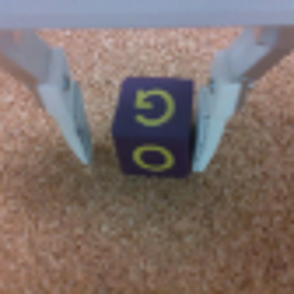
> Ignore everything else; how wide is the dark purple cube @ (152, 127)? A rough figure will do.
Something like 4 cm.
